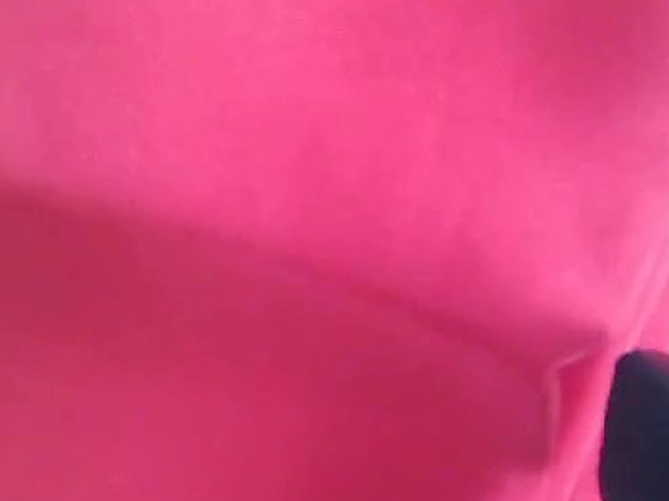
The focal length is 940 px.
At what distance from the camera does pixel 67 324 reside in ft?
0.483

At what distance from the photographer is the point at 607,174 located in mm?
138

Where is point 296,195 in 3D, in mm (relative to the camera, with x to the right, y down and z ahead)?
(-6, -8, 139)

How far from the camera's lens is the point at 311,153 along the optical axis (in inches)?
5.37

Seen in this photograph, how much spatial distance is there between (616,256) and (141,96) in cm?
7.3

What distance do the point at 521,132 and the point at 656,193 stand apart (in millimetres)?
21

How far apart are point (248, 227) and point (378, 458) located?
43 millimetres

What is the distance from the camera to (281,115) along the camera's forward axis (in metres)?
0.134

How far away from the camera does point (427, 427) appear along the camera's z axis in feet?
0.502

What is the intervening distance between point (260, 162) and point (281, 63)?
15mm

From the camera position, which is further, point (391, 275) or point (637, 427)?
point (391, 275)

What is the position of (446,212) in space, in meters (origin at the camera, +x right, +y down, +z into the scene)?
(0.017, -0.006, 0.140)

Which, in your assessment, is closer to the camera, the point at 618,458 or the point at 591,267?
the point at 618,458

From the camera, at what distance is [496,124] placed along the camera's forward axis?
13.5cm

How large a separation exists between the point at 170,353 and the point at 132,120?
0.125 ft

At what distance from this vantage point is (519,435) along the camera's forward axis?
0.152 m

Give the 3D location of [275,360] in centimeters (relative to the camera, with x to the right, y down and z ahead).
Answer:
(-0.9, 1.7, 15.0)

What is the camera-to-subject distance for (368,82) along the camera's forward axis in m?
0.132

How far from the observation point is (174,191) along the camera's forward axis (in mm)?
139

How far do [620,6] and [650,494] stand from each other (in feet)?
0.204

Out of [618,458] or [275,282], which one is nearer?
[618,458]
